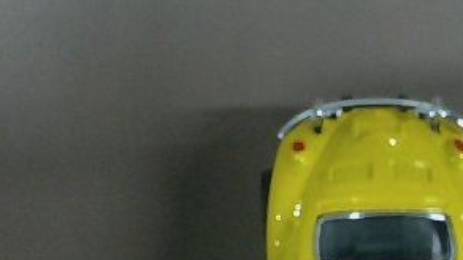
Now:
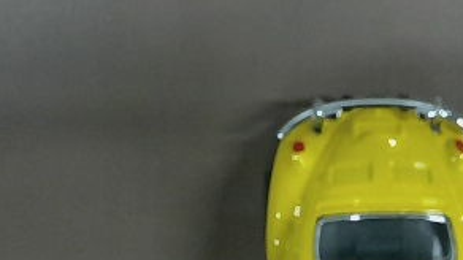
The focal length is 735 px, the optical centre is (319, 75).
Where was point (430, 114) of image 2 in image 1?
moved
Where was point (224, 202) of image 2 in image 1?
[182, 223]
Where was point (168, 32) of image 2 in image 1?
[126, 77]
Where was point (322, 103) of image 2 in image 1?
moved
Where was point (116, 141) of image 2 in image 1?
[83, 176]
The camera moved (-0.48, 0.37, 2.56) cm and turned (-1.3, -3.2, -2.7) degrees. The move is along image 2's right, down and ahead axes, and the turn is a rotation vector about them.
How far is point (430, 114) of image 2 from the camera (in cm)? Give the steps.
Match in image 1: it moved, so can't triangulate
Depth ~ 15.1 cm
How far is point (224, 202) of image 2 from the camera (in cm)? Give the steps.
Match in image 1: (182, 223)
Lens distortion: small
Corrected for the turn = (182, 223) rotated by (1.3, 3.2, 2.7) degrees = (218, 199)
Disparity in x = 218 - 224 = -6 px, too small to triangulate
Depth ~ 16.8 cm
